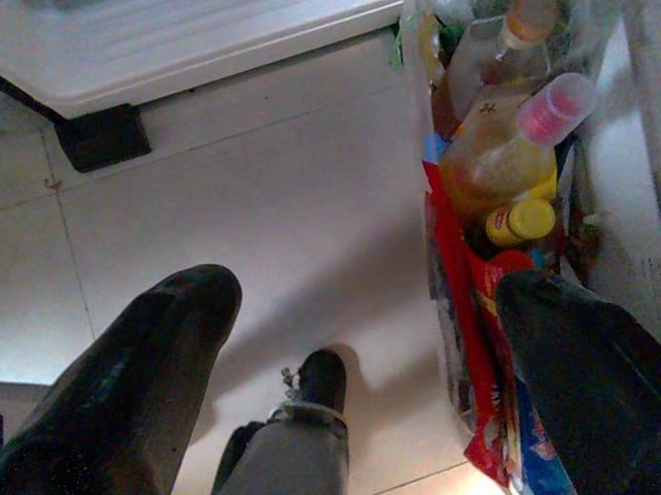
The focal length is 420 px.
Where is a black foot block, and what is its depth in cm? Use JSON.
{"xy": [88, 144], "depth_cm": 60.3}
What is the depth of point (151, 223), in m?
0.613
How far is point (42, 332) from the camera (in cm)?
60.5
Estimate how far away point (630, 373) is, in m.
0.061
